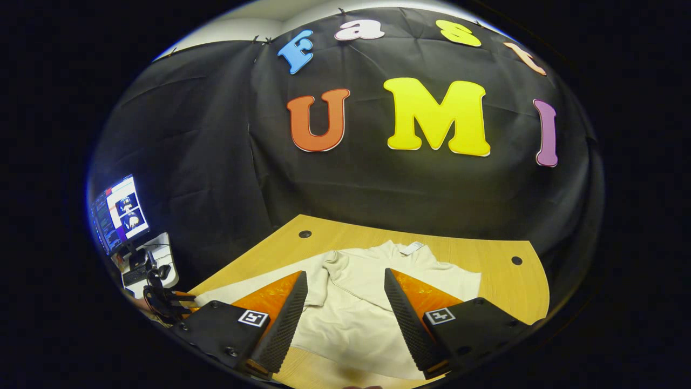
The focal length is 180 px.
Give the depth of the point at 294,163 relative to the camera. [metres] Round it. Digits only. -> 0.79
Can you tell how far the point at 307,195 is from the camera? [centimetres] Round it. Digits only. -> 83
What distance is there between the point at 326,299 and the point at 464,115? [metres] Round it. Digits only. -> 0.74
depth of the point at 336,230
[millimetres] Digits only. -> 717
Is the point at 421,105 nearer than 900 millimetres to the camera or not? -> Yes.
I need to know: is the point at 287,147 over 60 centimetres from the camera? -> Yes.
